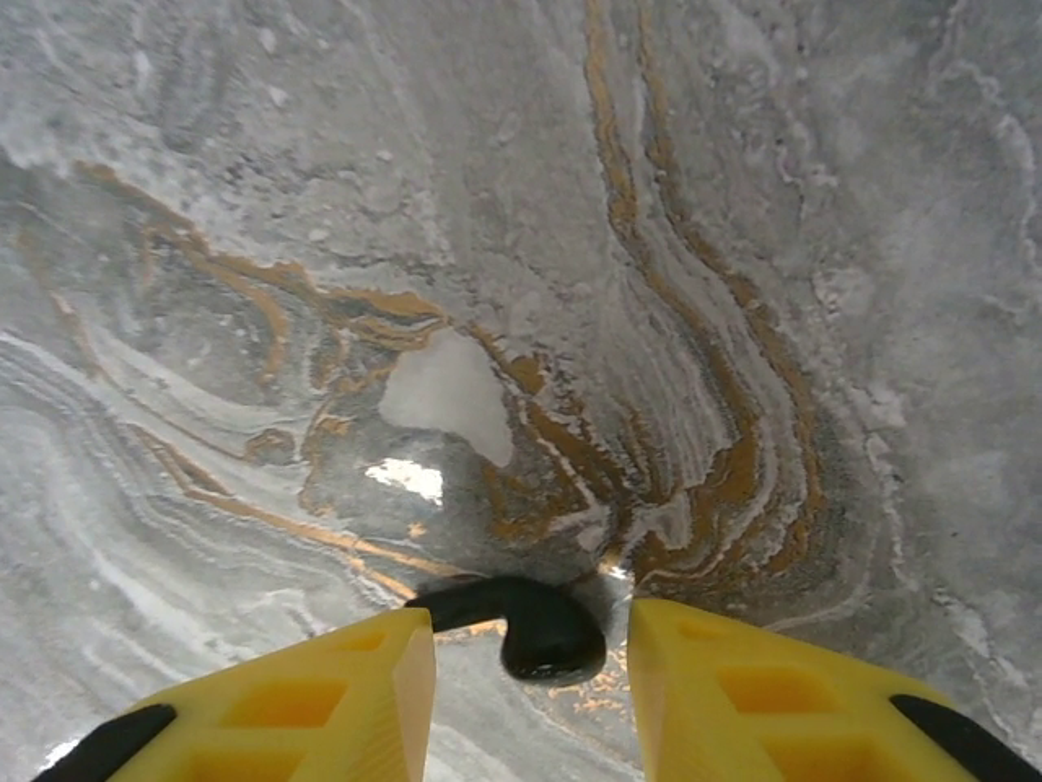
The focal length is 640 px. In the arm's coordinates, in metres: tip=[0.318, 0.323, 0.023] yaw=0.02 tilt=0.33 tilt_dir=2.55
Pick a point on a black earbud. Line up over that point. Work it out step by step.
Black earbud: pixel (556, 639)
Spot straight below the gripper: (530, 632)
Error right in the image ≈ 0.004 m
Error up in the image ≈ -0.001 m
Image right, in the arm's axes = (cos(yaw), sin(yaw)) = (cos(0.02), sin(0.02)) = (1.000, 0.020)
Image up, in the arm's axes = (-sin(yaw), cos(yaw)) = (-0.020, 1.000)
Move = error right × image right + error up × image up = 0.004 × (1.000, 0.020) + (-0.001) × (-0.020, 1.000) = (0.004, -0.001) m
Goal = tip + move = (0.318, 0.323) + (0.004, -0.001) = (0.322, 0.322) m
Length of the move = √(0.004² + (-0.001)²) = 0.004 m
Lined up already (within 0.02 m)? 0.004 < 0.02, so yes
